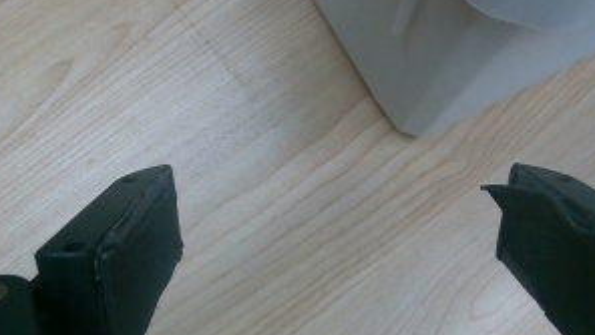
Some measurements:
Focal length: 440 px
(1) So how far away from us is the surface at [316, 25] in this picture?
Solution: About 23.8 cm
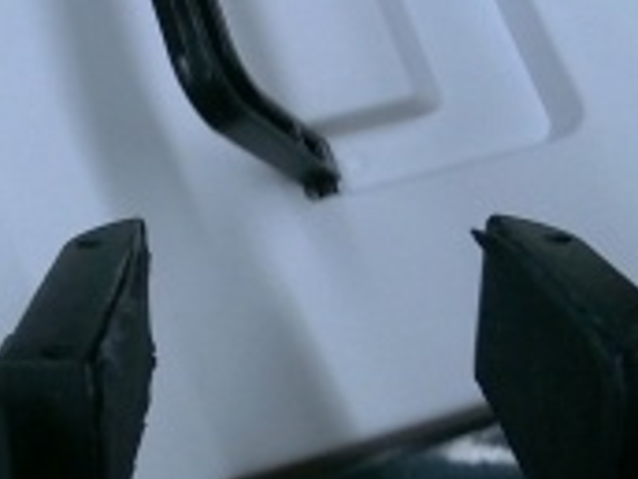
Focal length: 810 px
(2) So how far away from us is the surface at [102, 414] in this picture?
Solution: About 7.2 cm
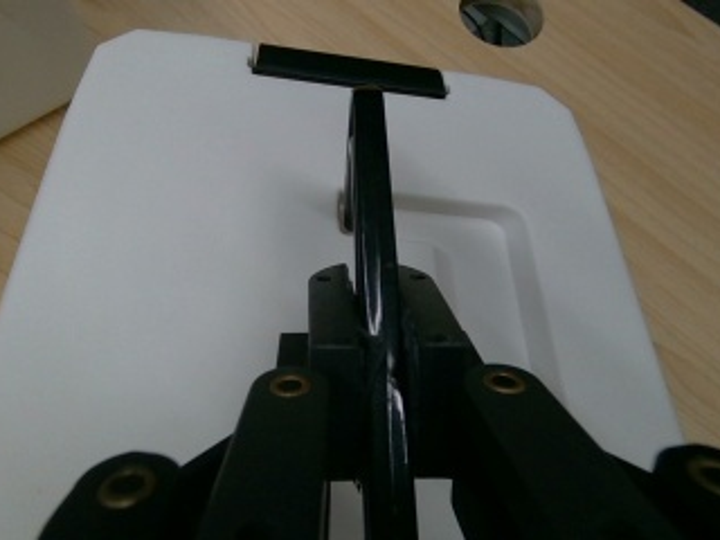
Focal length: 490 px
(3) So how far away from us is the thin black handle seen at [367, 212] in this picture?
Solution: About 9.9 cm
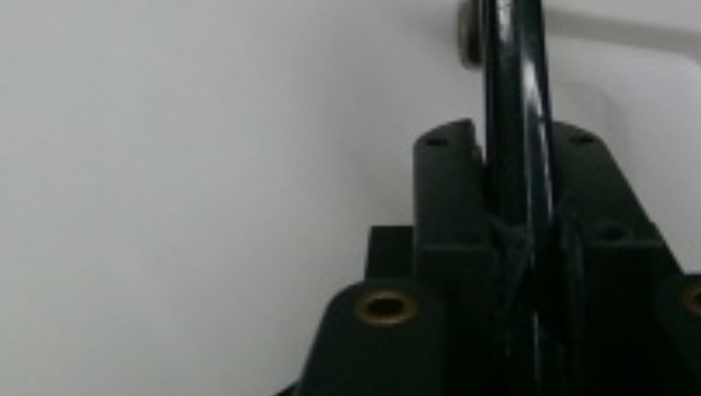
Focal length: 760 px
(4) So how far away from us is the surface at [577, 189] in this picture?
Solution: About 8.6 cm
